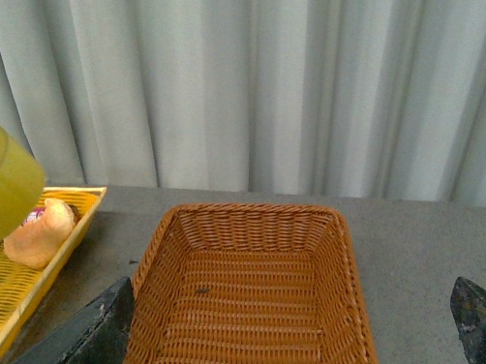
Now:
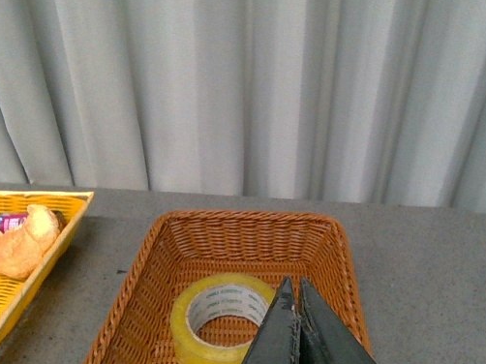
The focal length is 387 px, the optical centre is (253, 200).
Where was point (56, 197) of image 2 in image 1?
[71, 193]
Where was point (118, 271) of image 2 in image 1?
[130, 261]
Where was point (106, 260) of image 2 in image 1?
[119, 252]
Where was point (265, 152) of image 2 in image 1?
[270, 149]
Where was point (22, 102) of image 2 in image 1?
[38, 102]
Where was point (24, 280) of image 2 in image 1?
[42, 269]
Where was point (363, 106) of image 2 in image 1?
[363, 103]
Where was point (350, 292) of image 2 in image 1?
[351, 277]
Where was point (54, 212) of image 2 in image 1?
[70, 206]
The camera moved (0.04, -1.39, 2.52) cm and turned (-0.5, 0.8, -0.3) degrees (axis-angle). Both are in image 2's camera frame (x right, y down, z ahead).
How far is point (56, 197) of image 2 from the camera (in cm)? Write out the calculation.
In image 1: (71, 193)
Lens distortion: small
Corrected for the turn = (71, 193) rotated by (0.5, -0.8, 0.3) degrees = (64, 189)
Parallax in x = 64 - 56 = 8 px, too small to triangulate
Depth ≈ 56.2 cm
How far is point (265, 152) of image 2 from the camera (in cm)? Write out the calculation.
In image 1: (270, 149)
Lens distortion: small
Corrected for the turn = (270, 149) rotated by (0.5, -0.8, 0.3) degrees = (265, 146)
Parallax in y = 146 - 152 = -6 px, too small to triangulate
Depth ≈ 66.5 cm
